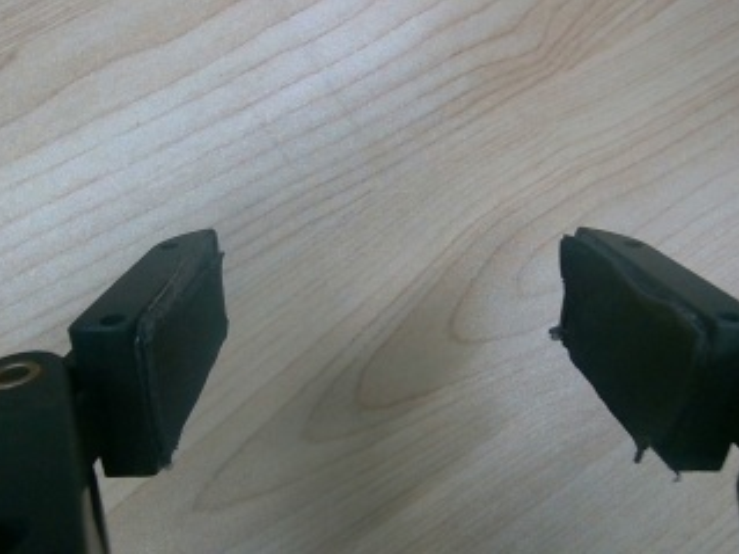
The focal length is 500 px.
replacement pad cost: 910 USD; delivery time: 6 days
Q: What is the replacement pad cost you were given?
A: 910 USD
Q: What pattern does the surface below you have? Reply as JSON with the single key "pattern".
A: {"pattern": "wood grain"}
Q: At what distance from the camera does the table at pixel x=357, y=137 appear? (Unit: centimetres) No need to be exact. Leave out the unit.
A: 14
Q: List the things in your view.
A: Two gripper fingers, a wood-grain surface
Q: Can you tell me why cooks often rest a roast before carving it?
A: Resting helps the meat hold on to its juices when it is cut.
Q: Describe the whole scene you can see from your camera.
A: Two dark gripper fingers reach in from the left and right edges, held apart with nothing between them. Beneath them is a pale surface with a wood-grain look, and no other objects are resting on it.
